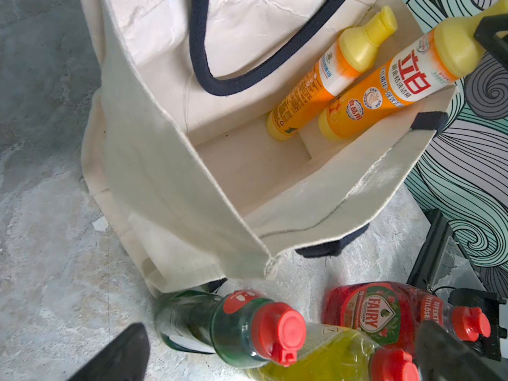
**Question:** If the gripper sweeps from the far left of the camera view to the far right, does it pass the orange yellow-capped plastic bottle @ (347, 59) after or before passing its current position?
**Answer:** after

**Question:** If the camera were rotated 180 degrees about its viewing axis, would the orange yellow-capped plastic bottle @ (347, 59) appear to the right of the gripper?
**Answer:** no

